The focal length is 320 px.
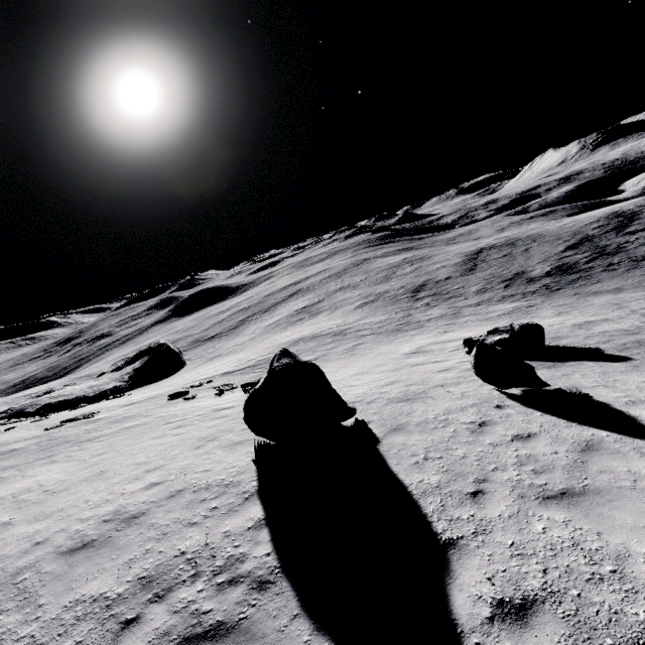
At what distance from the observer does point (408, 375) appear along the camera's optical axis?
14.8m

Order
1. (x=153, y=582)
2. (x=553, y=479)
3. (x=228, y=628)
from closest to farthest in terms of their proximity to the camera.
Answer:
(x=228, y=628), (x=153, y=582), (x=553, y=479)

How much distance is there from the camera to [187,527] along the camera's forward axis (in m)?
6.54

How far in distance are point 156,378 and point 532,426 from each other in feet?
158

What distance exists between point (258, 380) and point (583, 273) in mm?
33215

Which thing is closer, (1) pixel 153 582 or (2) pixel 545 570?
(2) pixel 545 570

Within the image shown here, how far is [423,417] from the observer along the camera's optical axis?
30.4ft

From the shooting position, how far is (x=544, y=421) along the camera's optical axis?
7855 millimetres

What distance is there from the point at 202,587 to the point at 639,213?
63.0m

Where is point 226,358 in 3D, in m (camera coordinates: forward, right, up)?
(40.75, -12.16, -4.52)

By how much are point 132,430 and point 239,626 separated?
12323 mm

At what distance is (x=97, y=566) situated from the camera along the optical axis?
6.01 m

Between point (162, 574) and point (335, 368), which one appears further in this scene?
point (335, 368)

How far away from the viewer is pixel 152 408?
18.8 metres

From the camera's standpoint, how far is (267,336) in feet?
163

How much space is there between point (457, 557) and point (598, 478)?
313 centimetres

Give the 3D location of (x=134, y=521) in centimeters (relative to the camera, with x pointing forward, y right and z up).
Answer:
(711, -415, -439)

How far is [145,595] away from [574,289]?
118ft

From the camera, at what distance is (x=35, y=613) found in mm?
5285

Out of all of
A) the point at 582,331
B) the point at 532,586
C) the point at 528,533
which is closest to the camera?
the point at 532,586

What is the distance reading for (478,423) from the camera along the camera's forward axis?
8258 mm

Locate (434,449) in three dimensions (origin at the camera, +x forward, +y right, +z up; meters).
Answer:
(7.45, 2.59, -2.94)

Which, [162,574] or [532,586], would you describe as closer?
[532,586]
